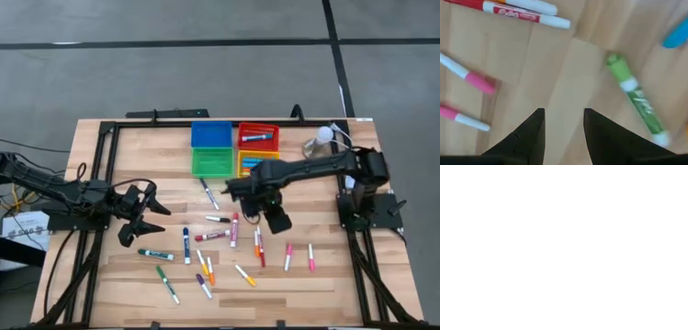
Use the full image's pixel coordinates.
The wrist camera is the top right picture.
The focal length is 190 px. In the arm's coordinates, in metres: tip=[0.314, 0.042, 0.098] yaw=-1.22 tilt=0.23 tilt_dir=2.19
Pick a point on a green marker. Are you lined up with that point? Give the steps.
Green marker: at (636, 95)
Spot straight below the gripper: (578, 59)
Error right in the image ≈ 0.062 m
Error up in the image ≈ -0.030 m
Image right, in the arm's axes = (cos(yaw), sin(yaw)) = (cos(-1.22), sin(-1.22)) = (0.344, -0.939)
Image up, in the arm's axes = (-sin(yaw), cos(yaw)) = (0.939, 0.344)
Move = error right * image right + error up * image up = 0.062 * (0.344, -0.939) + (-0.030) * (0.939, 0.344) = (-0.007, -0.069) m
New position = tip + move = (0.314, 0.042) + (-0.007, -0.069) = (0.307, -0.027) m
Distance to move = sqrt((-0.007)^2 + (-0.069)^2) = 0.069 m
Lined up (within 0.02 m)? 0.069 >= 0.02, so no
